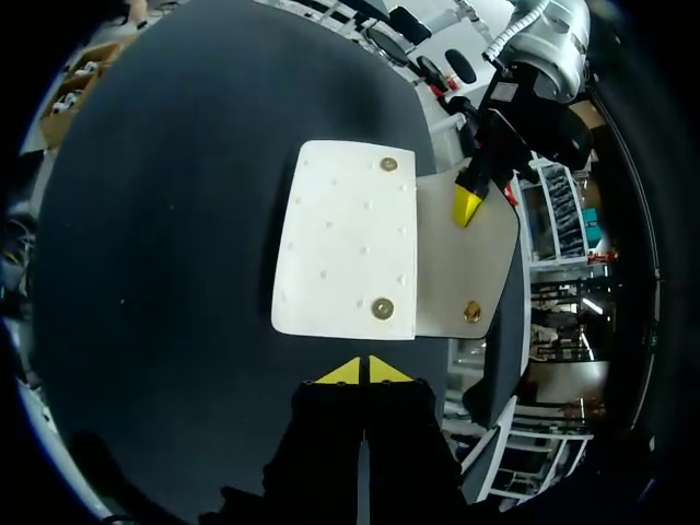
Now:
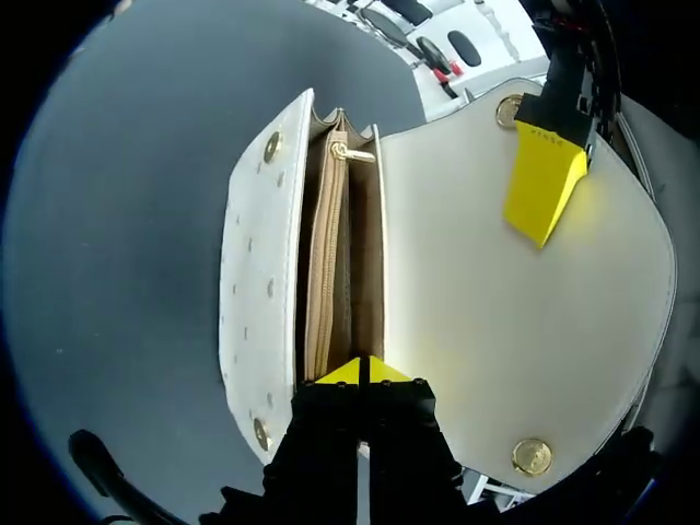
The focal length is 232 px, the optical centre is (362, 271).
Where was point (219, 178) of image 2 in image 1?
[291, 173]
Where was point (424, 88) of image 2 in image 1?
[425, 104]
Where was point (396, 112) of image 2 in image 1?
[408, 131]
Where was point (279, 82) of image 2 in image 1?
[324, 104]
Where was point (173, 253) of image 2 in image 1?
[258, 223]
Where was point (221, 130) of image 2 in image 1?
[289, 137]
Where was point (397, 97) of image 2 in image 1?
[408, 119]
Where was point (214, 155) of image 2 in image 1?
[286, 156]
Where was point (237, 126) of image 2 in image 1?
[300, 136]
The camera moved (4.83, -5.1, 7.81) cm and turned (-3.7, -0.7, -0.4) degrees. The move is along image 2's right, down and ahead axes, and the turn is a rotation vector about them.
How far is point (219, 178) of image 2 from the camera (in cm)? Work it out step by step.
In image 1: (291, 173)
Lens distortion: too large to triangulate
Depth ≈ 17.0 cm
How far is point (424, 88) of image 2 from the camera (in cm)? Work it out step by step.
In image 1: (425, 104)
Lens distortion: too large to triangulate
Depth ≈ 201.7 cm
